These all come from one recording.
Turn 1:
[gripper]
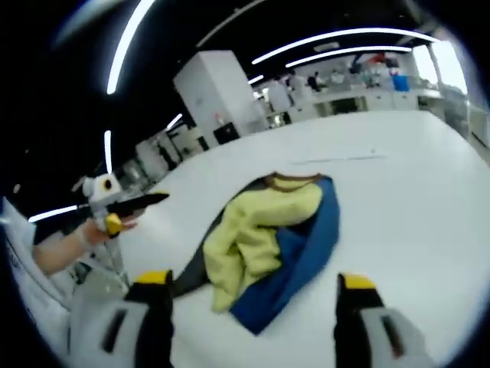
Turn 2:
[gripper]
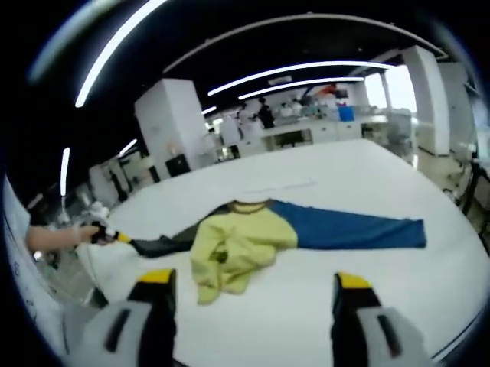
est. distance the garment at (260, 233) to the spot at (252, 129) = 240.1 centimeters.
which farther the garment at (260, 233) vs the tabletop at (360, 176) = The tabletop.
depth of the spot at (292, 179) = 61.2 centimeters.
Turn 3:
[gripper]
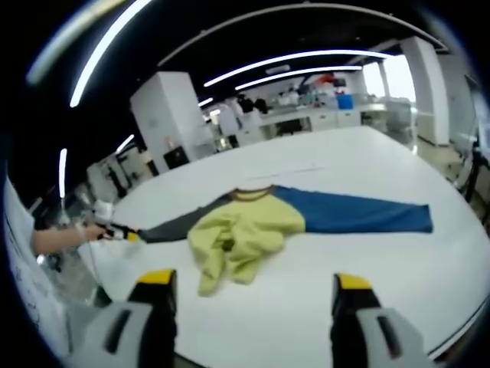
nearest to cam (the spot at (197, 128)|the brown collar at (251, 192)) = The brown collar at (251, 192).
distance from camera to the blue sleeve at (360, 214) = 28.4 centimeters.
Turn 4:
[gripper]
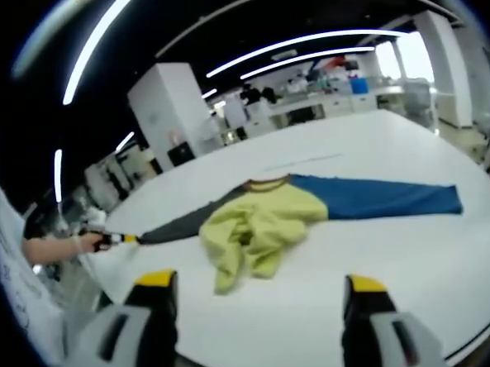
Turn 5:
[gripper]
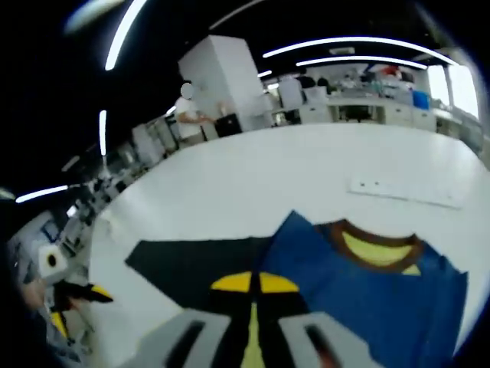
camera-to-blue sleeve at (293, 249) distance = 20.0 centimeters.
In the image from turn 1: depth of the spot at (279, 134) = 89.4 centimeters.
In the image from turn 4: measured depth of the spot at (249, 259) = 26.2 centimeters.
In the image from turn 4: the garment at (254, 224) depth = 28.5 centimeters.
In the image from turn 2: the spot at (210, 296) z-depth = 25.3 centimeters.
